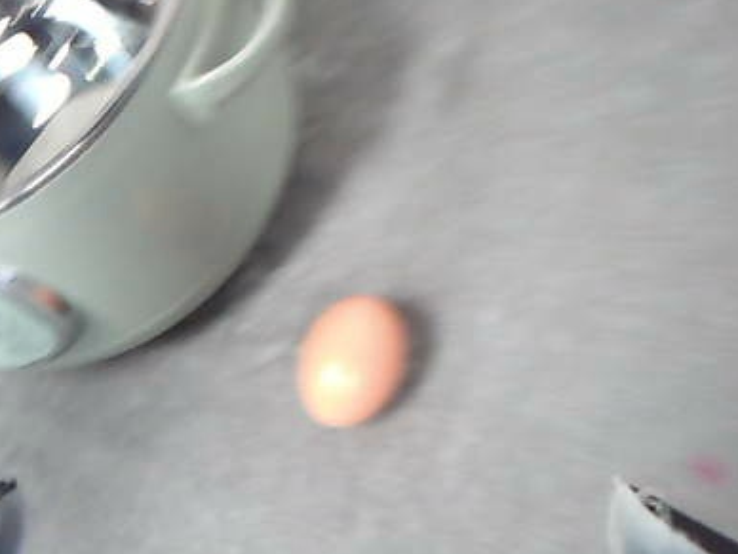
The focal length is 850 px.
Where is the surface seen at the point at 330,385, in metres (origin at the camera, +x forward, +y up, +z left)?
(0.350, -0.045, 0.016)

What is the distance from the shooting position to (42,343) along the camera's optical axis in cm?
35.4

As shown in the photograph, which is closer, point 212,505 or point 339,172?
point 212,505

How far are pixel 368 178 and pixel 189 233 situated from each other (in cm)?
10.6

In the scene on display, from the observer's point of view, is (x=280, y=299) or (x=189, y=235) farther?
(x=280, y=299)

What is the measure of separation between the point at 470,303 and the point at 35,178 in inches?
7.41

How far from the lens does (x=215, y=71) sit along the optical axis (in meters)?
0.324

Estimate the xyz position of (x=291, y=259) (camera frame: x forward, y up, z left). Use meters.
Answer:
(0.420, 0.008, 0.038)

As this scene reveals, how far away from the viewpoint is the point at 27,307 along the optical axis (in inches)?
13.21

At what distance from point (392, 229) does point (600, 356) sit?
115 millimetres

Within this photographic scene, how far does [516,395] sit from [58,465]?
220 millimetres

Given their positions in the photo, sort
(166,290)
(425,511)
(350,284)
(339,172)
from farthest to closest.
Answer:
(339,172)
(350,284)
(166,290)
(425,511)

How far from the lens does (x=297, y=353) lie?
397 millimetres

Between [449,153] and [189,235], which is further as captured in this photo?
[449,153]

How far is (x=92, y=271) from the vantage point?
1.110 ft

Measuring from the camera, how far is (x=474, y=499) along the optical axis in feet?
1.132

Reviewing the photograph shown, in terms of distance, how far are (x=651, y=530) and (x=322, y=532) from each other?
25.5cm

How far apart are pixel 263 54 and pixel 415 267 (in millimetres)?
124

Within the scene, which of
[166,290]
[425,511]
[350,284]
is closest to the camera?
[425,511]

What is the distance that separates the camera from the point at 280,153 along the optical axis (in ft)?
1.305

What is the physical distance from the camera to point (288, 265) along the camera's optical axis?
0.419 m

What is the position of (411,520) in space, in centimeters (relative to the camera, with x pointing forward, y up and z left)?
(34.8, -10.0, -1.8)

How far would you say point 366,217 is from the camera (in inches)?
16.48
